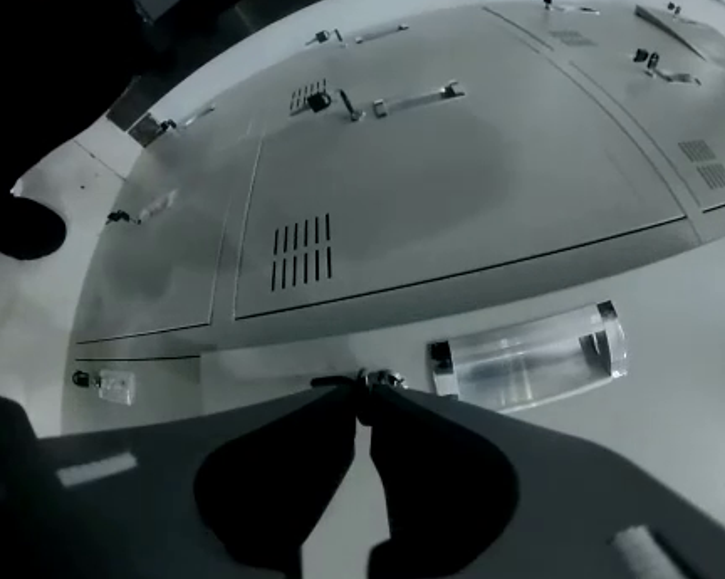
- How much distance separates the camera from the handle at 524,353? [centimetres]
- 15.6 cm, roughly.
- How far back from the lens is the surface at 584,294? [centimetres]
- The camera is 15.0 cm from the surface at 584,294.
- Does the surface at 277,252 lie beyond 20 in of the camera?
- No.
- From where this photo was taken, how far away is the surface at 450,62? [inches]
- 10.2 in or so.
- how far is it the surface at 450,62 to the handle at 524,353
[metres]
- The distance is about 0.369 m.
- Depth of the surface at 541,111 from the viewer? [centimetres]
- Close to 19.7 cm.
